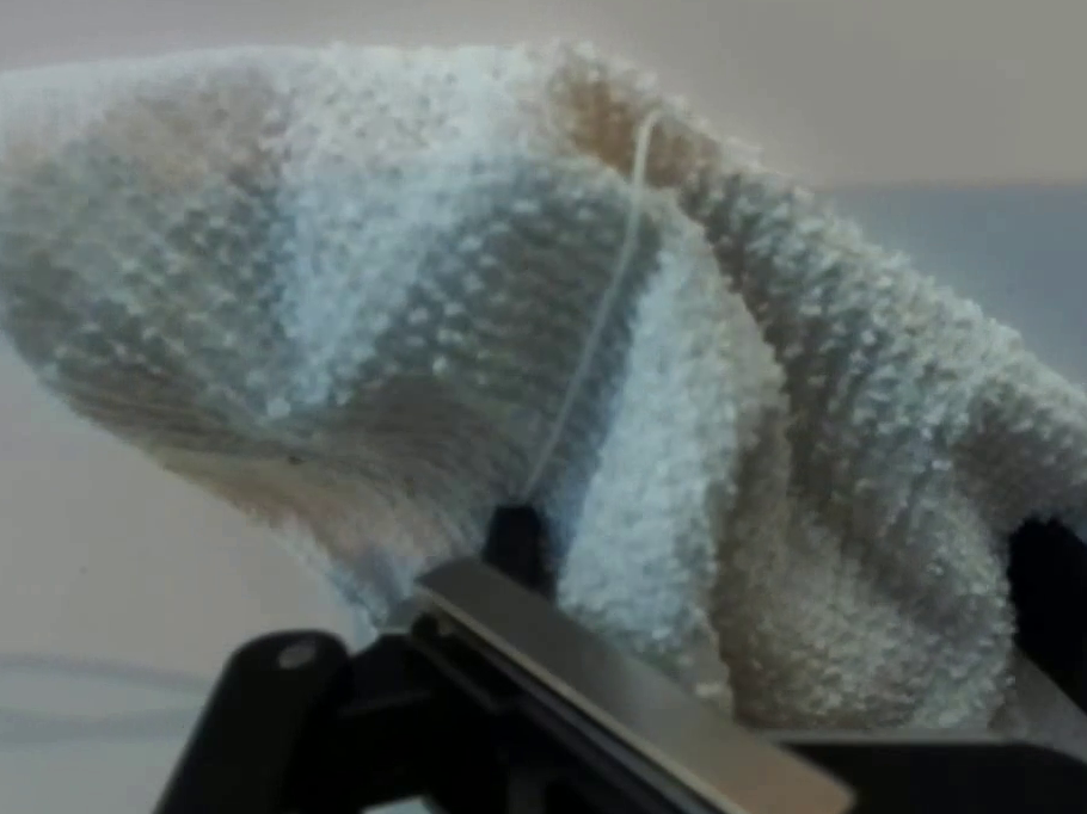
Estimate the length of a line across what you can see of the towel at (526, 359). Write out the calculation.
Real span ~ 17.7 cm
Edge pixels: (103, 62), (1080, 750)
Span in the image = sqrt((1080 - 103)**2 + (750 - 62)**2) = 1195 px
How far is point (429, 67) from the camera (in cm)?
11.6
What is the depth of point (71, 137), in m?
0.12
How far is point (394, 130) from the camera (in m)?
0.12
